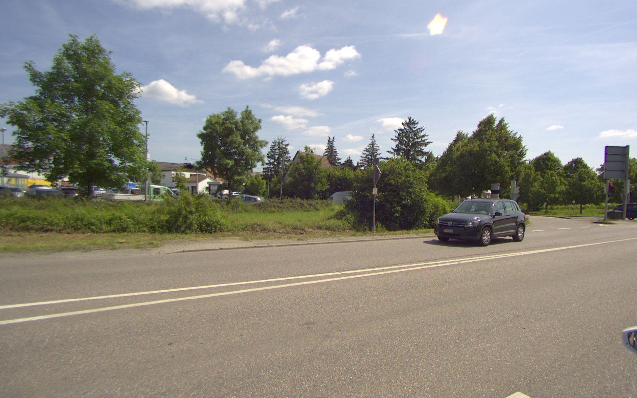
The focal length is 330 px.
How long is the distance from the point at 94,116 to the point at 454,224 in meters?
18.3

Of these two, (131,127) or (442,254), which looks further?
(131,127)

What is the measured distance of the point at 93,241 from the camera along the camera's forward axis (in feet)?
31.9

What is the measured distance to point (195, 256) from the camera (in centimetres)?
784

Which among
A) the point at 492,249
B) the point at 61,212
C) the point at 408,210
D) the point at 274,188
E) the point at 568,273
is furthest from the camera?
the point at 274,188

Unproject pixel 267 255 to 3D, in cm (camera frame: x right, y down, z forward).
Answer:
(-134, 131, 820)

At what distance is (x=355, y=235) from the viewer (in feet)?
40.7

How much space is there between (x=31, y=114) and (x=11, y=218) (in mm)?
6895

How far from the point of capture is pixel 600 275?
263 inches

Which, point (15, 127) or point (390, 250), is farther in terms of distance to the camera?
point (15, 127)

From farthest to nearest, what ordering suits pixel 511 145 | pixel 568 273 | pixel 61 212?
pixel 511 145, pixel 61 212, pixel 568 273

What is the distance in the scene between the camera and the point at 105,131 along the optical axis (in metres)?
18.0

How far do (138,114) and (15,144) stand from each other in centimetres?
610

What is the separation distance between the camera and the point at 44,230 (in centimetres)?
1208

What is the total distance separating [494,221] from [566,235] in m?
5.18

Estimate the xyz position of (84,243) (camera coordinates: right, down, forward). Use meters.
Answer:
(-6.67, 1.16, 9.23)

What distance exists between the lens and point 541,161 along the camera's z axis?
7968 centimetres

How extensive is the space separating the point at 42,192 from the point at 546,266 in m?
20.8

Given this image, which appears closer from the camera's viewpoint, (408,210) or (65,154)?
(65,154)

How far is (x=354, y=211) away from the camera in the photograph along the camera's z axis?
20.8 meters

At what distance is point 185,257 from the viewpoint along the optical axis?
25.7 feet

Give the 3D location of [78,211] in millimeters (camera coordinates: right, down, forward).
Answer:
(-9624, 388, 12979)

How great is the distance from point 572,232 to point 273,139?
61787 mm
